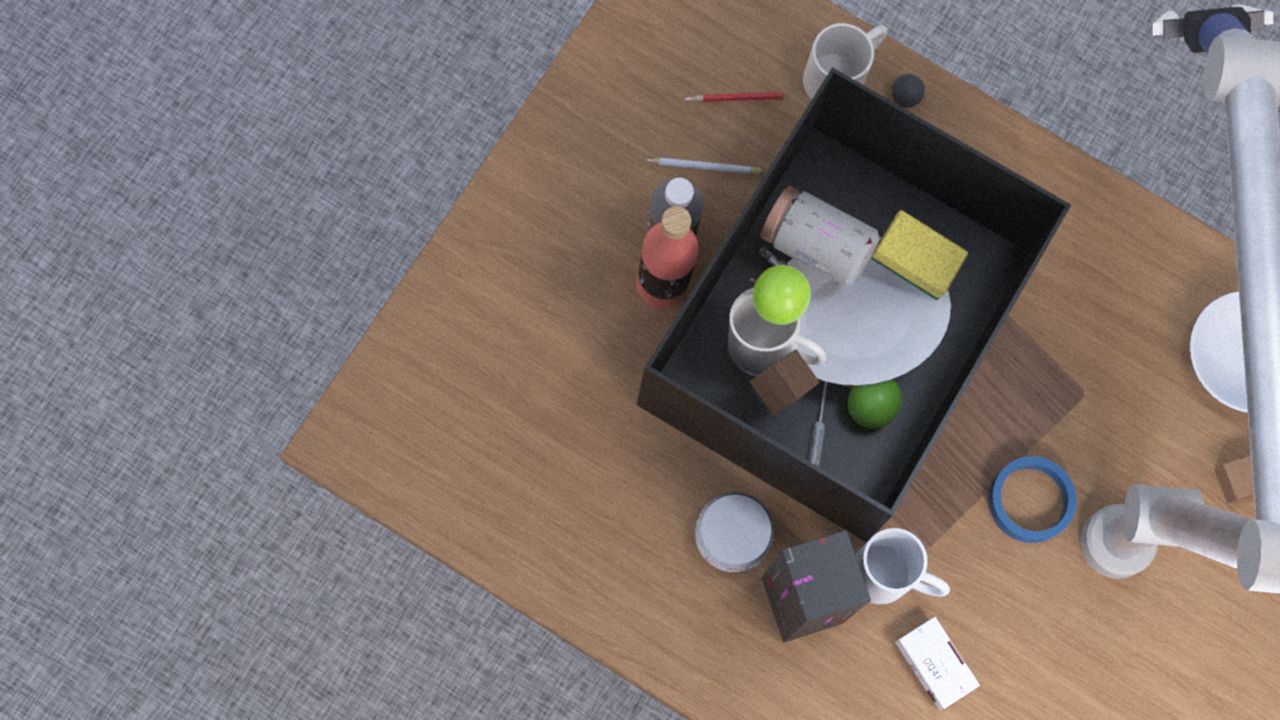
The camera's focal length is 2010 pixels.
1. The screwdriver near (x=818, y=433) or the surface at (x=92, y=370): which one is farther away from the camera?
surface at (x=92, y=370)
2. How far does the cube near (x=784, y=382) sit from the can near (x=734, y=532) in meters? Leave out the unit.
0.18
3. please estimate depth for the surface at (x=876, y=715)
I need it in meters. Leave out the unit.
2.19
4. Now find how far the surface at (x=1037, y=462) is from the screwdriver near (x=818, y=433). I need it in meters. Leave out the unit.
0.25
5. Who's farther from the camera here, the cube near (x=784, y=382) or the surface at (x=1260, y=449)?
cube near (x=784, y=382)
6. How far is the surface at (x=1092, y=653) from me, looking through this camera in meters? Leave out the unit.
2.22
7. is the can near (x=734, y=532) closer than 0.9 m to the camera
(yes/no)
no
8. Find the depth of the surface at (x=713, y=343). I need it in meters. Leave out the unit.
2.29
